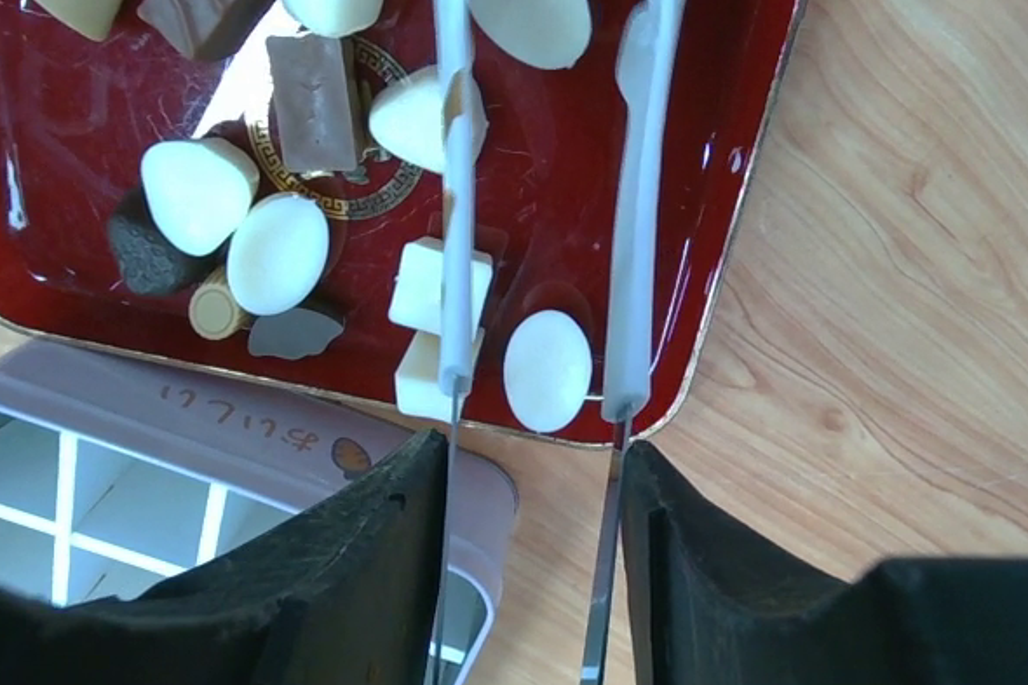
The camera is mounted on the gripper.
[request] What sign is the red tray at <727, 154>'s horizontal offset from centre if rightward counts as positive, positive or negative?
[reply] Positive.
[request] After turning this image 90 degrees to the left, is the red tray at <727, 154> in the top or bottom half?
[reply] Top.
